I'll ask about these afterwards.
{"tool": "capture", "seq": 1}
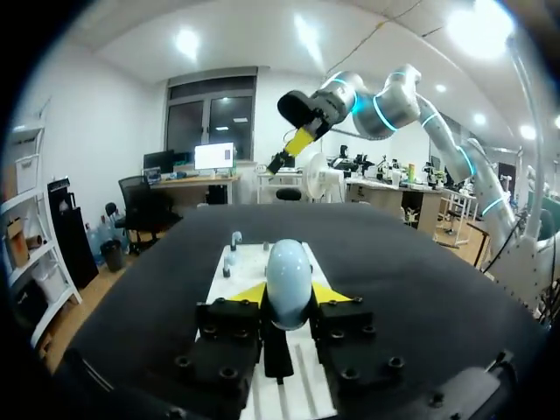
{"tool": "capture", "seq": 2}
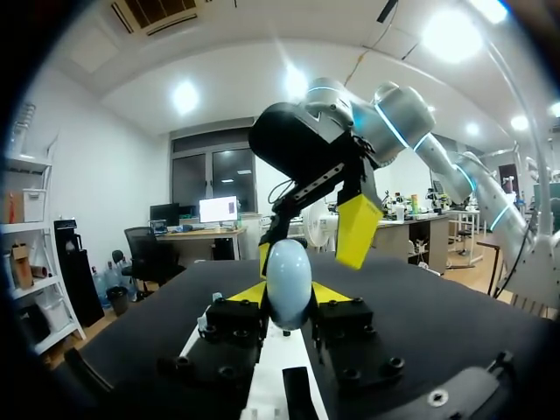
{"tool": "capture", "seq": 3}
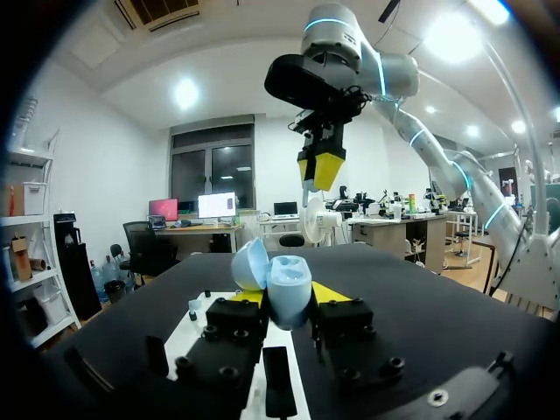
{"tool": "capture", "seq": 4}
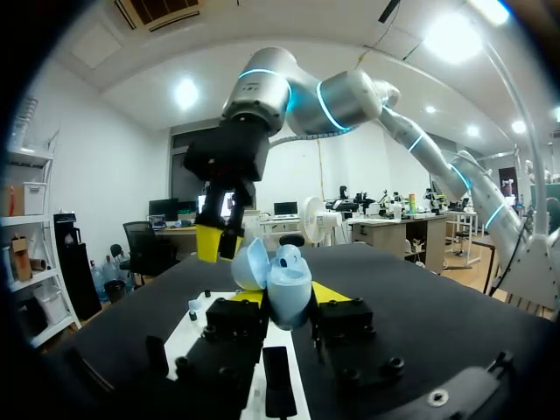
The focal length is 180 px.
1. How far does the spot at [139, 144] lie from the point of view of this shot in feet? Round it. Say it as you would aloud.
seven feet
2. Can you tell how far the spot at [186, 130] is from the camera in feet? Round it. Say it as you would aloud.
nine feet
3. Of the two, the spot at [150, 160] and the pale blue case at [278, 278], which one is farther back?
the spot at [150, 160]
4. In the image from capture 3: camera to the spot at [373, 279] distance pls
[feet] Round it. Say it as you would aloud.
one foot
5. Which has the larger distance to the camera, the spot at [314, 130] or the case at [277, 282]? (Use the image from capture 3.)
the spot at [314, 130]
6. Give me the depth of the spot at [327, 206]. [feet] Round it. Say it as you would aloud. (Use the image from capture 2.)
four feet
